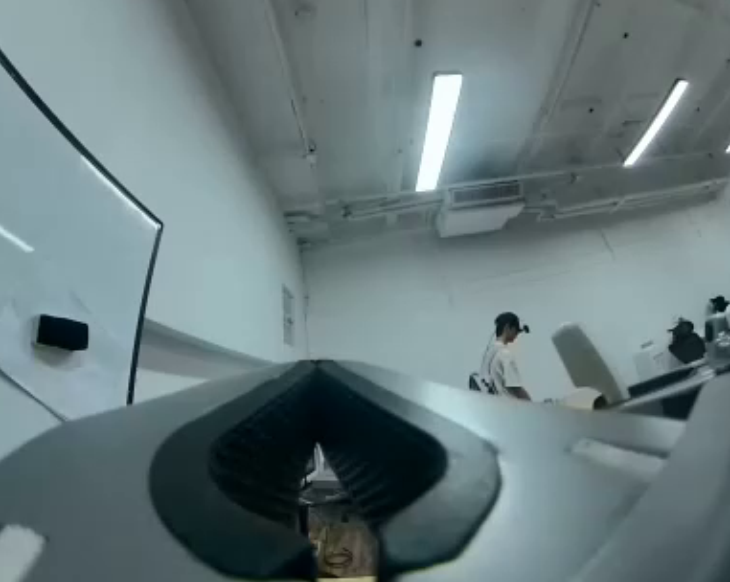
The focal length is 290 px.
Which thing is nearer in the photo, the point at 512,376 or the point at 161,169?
the point at 161,169

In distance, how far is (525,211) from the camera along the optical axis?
12.051 feet

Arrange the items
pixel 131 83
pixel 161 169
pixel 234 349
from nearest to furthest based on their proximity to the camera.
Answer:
pixel 131 83, pixel 161 169, pixel 234 349

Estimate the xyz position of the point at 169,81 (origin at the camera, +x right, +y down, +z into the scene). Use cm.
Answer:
(-90.7, -95.0, 92.5)

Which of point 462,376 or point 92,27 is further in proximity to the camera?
point 462,376

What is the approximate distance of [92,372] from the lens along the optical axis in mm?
460

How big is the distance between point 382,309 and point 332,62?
2.725 meters

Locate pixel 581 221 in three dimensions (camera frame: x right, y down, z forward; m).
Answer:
(3.329, -0.903, 3.883)

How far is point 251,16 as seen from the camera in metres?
1.210

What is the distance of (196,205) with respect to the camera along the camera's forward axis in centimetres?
122.8

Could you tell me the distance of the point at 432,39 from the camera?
1776 mm

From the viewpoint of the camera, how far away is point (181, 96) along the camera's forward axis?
3.412 ft

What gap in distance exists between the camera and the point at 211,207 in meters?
1.395

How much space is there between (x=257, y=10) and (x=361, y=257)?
297.6cm

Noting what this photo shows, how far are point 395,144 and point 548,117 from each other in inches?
71.20

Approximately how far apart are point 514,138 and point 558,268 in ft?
6.148

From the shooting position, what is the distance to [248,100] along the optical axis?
1.771 meters

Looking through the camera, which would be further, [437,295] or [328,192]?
[437,295]

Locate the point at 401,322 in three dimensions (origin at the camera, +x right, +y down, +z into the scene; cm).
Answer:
(43.6, 38.3, 354.5)

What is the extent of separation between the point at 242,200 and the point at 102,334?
160.9cm

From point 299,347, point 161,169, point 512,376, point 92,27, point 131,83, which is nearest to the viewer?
point 92,27

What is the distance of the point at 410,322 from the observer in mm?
3548

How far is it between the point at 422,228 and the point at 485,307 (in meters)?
1.314
